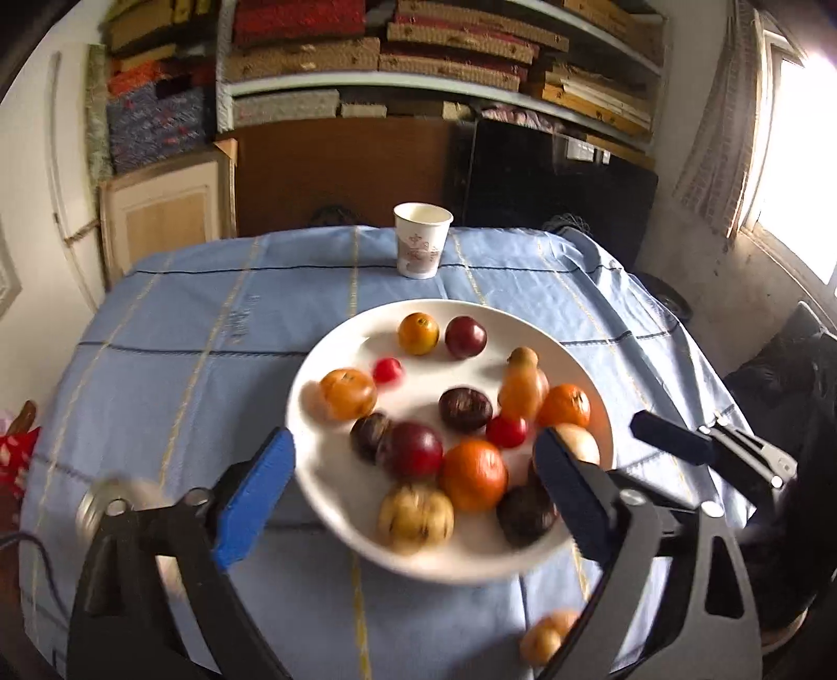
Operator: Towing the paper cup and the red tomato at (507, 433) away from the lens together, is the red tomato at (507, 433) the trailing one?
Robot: Yes
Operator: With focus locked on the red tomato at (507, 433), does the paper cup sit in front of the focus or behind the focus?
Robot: Behind the focus
